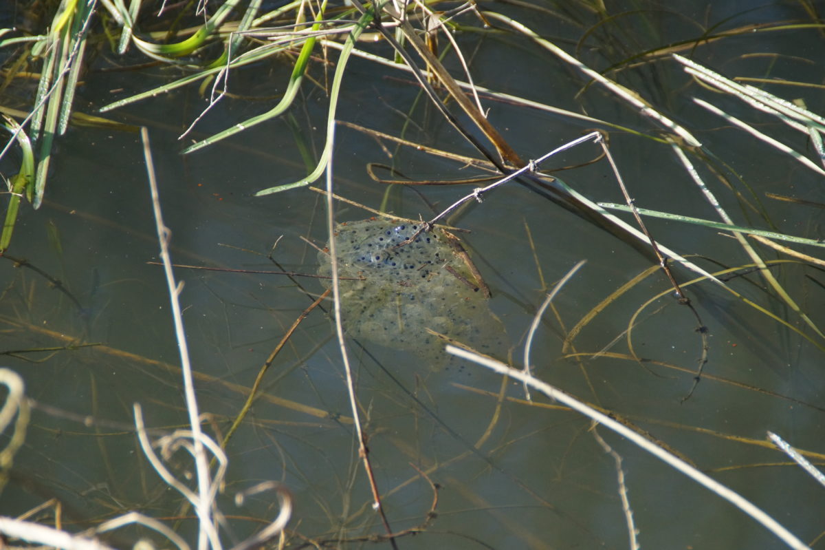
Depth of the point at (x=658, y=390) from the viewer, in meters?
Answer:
0.527 meters
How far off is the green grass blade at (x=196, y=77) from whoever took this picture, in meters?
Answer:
0.609 meters
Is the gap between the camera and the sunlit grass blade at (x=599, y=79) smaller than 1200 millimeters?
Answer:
yes
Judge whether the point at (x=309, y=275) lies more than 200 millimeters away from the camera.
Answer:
yes
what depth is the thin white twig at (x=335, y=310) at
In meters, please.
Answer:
0.430 meters
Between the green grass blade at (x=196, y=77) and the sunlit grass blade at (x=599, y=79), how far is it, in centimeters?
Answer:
29.3 centimeters
